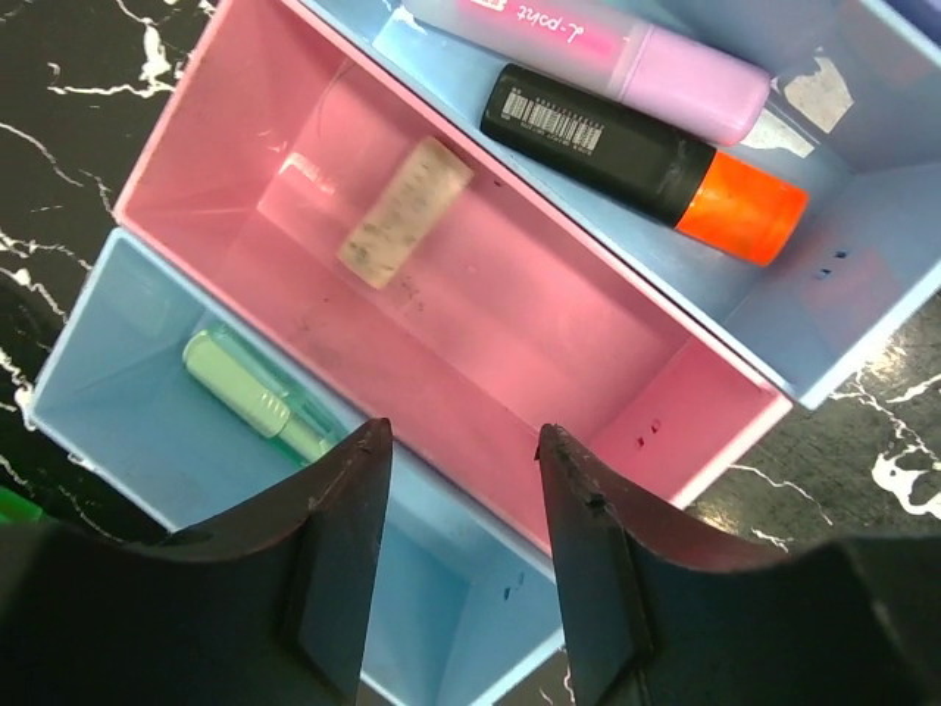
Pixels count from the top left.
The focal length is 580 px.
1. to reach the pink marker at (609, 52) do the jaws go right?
yes
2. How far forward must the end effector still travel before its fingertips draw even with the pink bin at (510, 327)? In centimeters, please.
6.6 centimetres
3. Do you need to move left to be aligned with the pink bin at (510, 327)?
no
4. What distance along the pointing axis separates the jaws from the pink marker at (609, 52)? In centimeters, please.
10.1 centimetres
